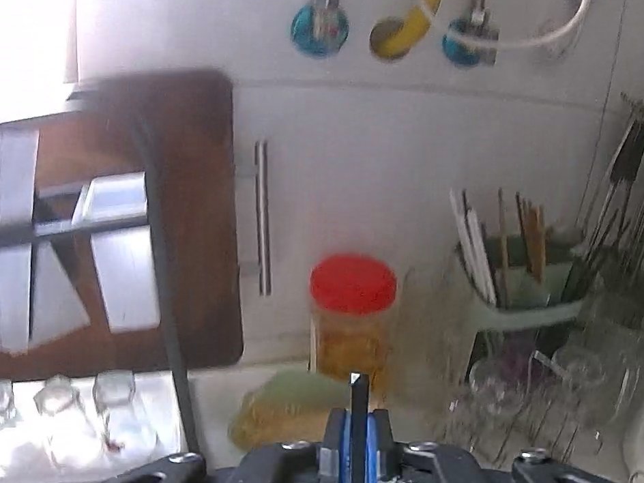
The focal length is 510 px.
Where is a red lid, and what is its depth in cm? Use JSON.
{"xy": [346, 284], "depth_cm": 52.7}
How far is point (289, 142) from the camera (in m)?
0.494
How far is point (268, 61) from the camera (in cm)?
44.5
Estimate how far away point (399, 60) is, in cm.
48.1
